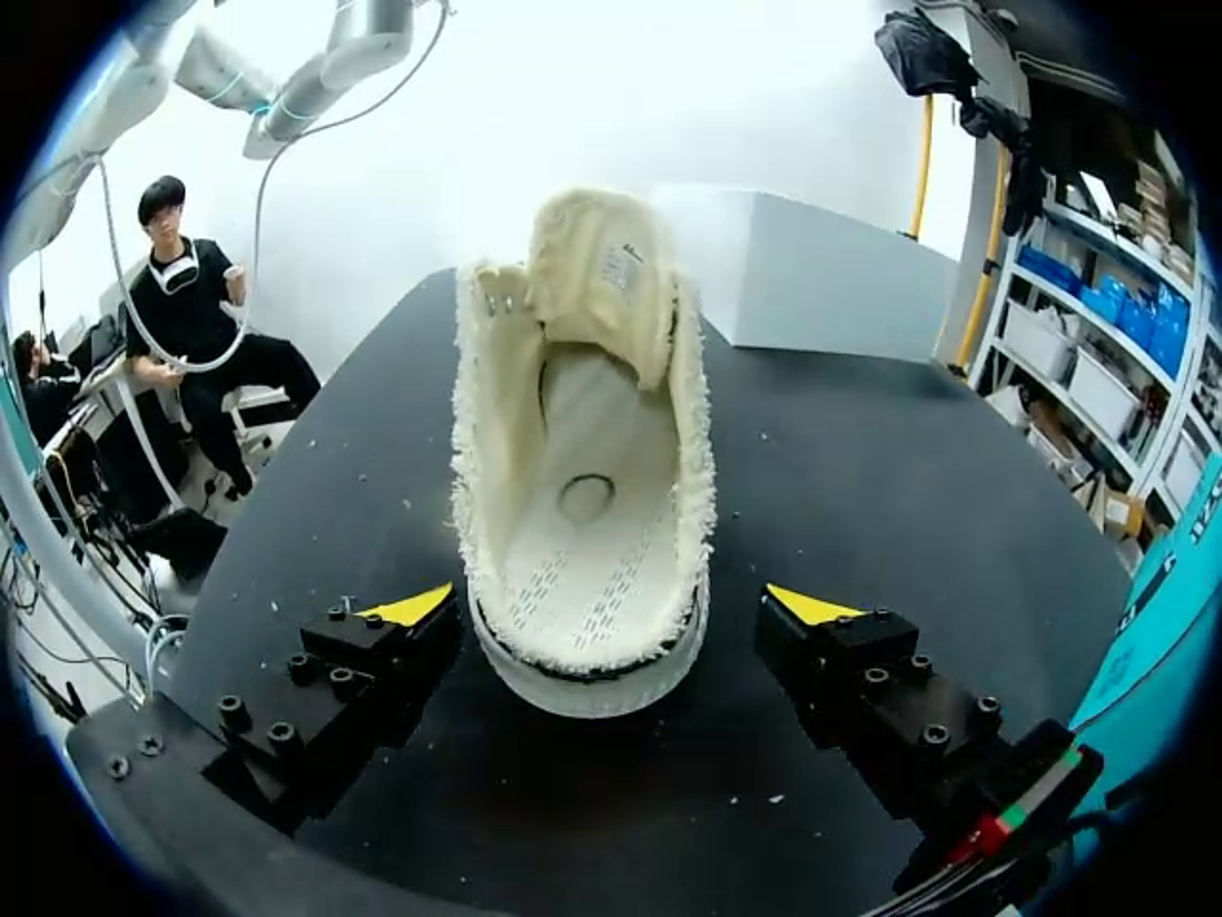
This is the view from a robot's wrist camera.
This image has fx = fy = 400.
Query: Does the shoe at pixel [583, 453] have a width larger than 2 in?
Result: yep
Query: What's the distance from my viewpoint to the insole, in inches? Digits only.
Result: 5.2
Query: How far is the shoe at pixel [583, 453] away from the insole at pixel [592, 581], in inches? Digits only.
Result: 2.9
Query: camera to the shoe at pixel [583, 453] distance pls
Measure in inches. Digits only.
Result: 7.6
